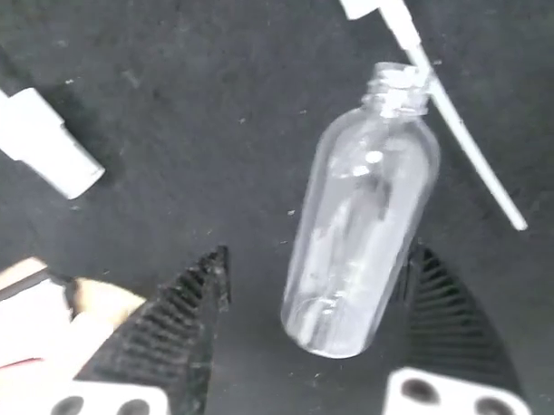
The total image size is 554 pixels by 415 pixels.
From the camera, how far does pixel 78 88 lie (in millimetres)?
155

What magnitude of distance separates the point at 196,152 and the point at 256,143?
25mm

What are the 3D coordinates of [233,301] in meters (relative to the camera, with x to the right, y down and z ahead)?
(-0.021, 0.046, 0.201)

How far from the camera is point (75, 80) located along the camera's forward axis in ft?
0.504

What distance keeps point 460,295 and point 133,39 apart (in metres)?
0.134

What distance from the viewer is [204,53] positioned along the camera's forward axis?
0.148 meters

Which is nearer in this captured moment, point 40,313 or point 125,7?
point 125,7

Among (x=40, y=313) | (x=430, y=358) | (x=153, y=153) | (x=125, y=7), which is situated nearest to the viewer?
(x=430, y=358)

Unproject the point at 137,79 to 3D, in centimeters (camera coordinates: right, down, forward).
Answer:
(-5.2, -4.8, 15.3)

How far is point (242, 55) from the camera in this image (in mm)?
148

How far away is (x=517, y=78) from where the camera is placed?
152 mm

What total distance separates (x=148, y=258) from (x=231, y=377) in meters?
0.086

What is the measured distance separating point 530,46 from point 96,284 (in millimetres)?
207

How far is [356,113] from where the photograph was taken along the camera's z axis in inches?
6.16

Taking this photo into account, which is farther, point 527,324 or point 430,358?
point 527,324

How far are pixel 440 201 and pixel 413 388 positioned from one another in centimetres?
11.2

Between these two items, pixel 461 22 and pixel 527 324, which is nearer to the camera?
pixel 461 22

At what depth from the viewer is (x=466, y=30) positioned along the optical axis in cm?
14.4

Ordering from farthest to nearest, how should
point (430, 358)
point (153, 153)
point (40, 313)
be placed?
point (40, 313), point (153, 153), point (430, 358)

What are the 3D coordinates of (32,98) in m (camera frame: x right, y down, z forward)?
(-0.090, -0.040, 0.149)

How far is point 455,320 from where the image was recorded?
0.098m

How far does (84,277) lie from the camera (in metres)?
0.197

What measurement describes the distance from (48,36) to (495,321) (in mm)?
230
